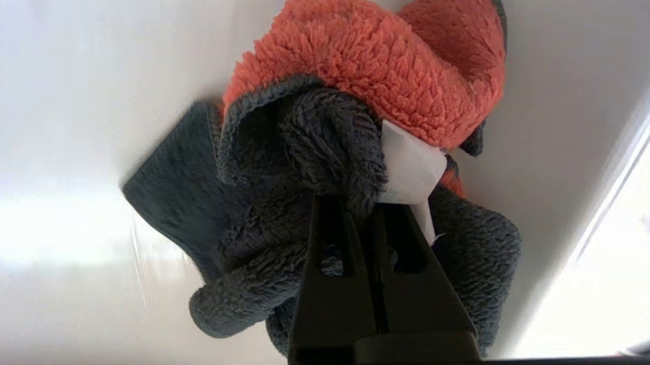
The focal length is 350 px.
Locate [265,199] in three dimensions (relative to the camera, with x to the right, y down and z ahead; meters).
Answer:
(-0.025, 0.007, 0.144)

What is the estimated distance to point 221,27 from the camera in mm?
164

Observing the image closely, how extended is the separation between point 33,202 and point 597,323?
36.9cm

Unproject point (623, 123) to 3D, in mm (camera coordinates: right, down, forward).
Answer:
(139, -28, 156)

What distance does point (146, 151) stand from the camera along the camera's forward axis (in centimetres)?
17.8

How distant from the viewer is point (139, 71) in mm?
166

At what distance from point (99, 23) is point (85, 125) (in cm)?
4.9

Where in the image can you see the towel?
(329, 147)

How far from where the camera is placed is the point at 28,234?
17.9 centimetres

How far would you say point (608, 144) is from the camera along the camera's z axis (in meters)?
0.161

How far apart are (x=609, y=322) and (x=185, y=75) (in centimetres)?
33.4

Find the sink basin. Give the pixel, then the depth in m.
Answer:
(67, 94), 0.161 m

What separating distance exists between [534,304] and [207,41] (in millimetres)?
239

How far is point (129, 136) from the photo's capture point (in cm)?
17.5

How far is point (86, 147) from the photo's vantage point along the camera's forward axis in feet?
0.564

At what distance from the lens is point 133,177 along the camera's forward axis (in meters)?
0.180

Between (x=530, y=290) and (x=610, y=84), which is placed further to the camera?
(x=530, y=290)
